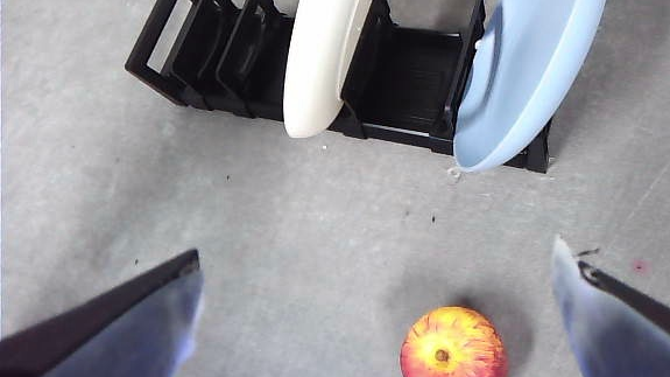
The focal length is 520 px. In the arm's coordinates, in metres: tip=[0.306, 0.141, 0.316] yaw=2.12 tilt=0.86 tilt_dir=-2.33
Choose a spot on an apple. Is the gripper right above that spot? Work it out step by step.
Apple: pixel (453, 361)
Spot straight below the gripper: (481, 357)
Offset right in the picture ≈ -0.019 m
Offset up in the picture ≈ -0.002 m
Picture right, in the arm's axes = (cos(yaw), sin(yaw)) = (cos(2.12), sin(2.12)) = (-0.522, 0.853)
Picture up, in the arm's axes = (-sin(yaw), cos(yaw)) = (-0.853, -0.522)
Move = offset right × picture right + offset up × picture up = -0.019 × (-0.522, 0.853) + (-0.002) × (-0.853, -0.522) = (0.012, -0.015) m
New position = tip + move = (0.306, 0.141) + (0.012, -0.015) = (0.318, 0.126) m
Distance to move = √(0.012² + (-0.015)²) = 0.019 m
Lined up (within 0.02 m)? 0.019 < 0.02, so yes
